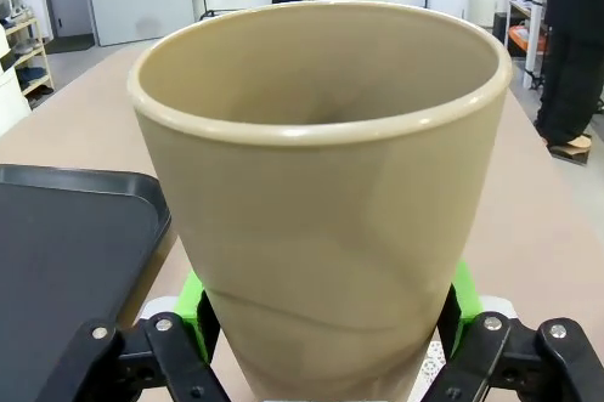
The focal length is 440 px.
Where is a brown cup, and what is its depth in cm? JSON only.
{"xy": [328, 186], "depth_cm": 6.5}
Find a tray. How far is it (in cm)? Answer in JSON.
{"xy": [43, 250], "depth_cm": 26.0}
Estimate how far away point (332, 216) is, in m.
0.068
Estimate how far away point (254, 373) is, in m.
0.112
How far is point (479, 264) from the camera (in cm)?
24.9
